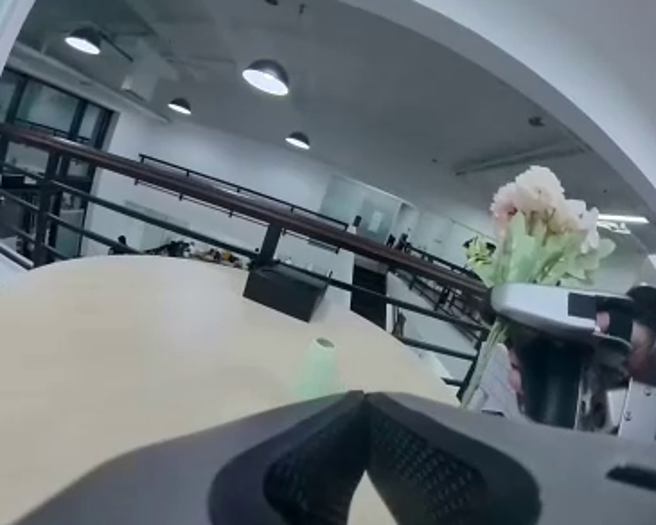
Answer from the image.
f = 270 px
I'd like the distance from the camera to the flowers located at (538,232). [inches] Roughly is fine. The flowers located at (538,232) sits 8 inches from the camera.
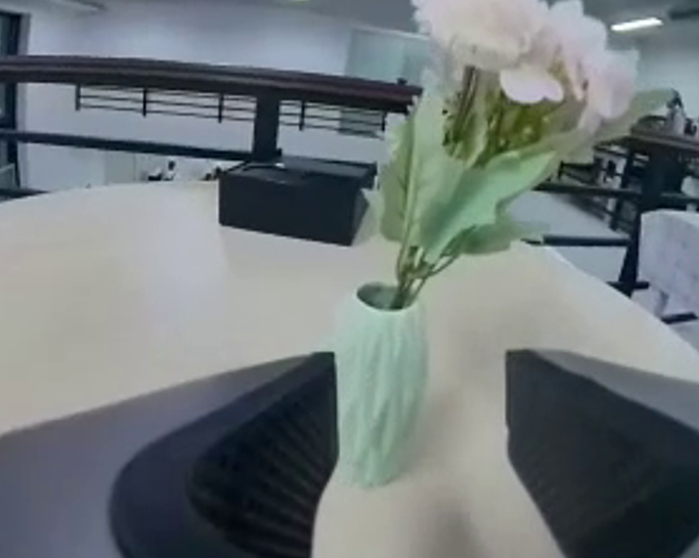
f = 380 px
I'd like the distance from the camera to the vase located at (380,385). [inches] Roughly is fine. The vase located at (380,385) sits 7 inches from the camera.
